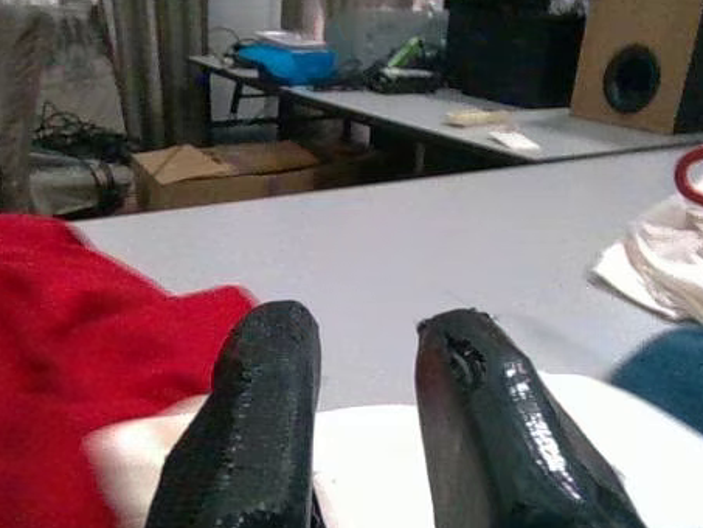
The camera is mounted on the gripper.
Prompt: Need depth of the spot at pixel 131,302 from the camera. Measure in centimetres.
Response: Approximately 29.4 cm

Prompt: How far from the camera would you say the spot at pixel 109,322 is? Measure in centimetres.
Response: Approximately 27.2 cm

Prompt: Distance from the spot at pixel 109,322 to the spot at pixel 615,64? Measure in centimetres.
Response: Approximately 103.5 cm

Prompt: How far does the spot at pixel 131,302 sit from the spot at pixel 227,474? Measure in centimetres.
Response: Approximately 25.0 cm

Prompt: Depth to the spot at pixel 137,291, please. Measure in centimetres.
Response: Approximately 30.8 cm

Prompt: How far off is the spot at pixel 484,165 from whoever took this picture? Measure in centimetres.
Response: Approximately 92.5 cm

